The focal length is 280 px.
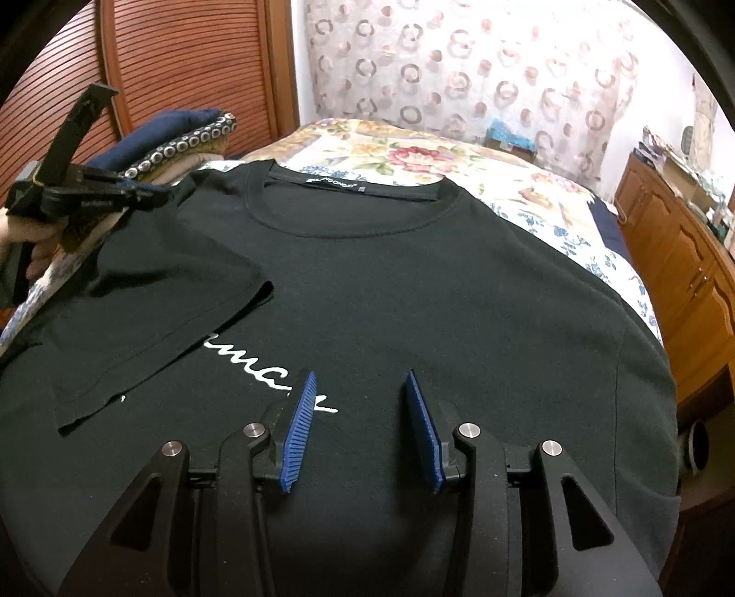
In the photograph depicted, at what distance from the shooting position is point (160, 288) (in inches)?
6.56

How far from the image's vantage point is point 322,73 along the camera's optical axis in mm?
1560

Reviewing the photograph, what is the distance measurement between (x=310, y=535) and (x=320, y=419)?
0.052m

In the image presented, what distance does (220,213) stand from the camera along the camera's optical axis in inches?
8.63

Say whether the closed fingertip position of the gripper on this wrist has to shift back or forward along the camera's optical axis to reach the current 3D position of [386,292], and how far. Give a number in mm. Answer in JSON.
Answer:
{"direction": "forward", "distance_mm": 31}

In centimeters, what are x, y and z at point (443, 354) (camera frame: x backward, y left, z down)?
(-13.3, -4.1, 2.4)

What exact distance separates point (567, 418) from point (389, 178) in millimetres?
857

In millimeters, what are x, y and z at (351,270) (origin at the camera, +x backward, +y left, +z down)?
(-172, 5, -21)

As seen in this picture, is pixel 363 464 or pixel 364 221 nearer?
pixel 363 464

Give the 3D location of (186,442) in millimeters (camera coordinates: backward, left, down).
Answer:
(-103, 81, 65)

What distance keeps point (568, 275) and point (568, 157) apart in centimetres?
190.8

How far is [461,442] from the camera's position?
0.073m

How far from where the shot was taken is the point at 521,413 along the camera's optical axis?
11.0 centimetres

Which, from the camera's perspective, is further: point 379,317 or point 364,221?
point 364,221

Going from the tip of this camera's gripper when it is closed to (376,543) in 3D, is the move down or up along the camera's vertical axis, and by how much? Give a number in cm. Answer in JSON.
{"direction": "down", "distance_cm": 5.5}

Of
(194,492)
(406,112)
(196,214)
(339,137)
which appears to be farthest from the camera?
(406,112)

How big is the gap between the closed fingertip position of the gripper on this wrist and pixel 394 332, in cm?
3.1

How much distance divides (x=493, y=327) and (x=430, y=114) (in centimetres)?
196.4

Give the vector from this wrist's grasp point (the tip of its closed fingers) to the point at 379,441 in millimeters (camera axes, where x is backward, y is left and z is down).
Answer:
(21, -7, 20)

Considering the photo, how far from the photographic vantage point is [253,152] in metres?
0.885

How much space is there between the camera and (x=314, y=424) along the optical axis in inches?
4.46

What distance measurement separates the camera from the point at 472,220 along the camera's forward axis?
0.658ft

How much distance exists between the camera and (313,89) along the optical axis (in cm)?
169.2

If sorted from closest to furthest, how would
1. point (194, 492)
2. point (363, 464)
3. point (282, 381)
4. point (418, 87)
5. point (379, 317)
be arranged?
point (194, 492) → point (363, 464) → point (282, 381) → point (379, 317) → point (418, 87)

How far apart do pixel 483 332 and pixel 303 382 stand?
3.72 inches

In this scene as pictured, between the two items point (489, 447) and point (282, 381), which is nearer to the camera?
point (489, 447)

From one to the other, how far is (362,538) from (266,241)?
188mm
